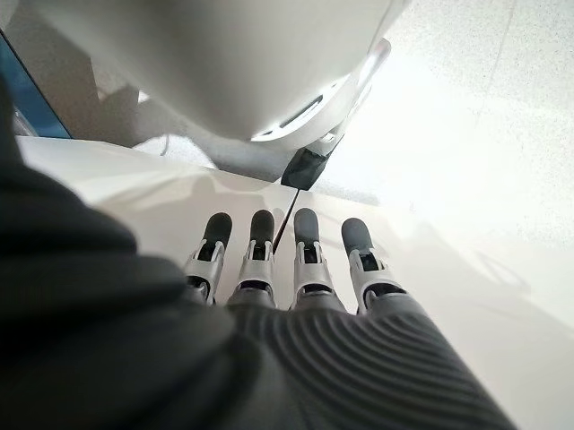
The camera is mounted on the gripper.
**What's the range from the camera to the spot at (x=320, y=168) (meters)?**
0.510

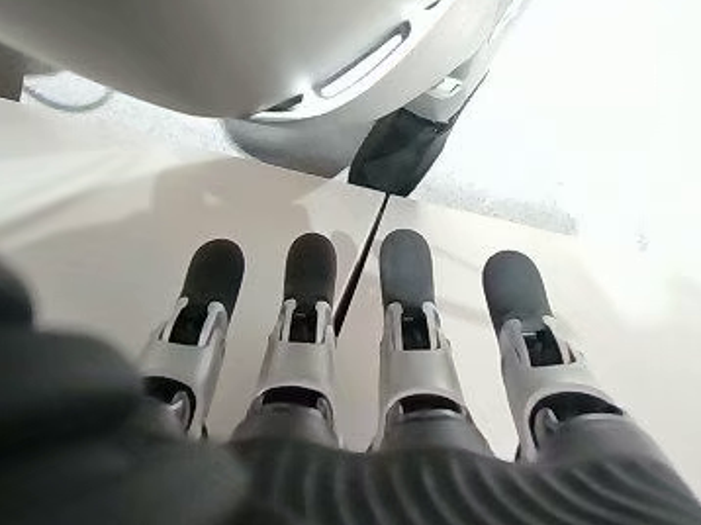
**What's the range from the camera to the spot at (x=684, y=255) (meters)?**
0.541

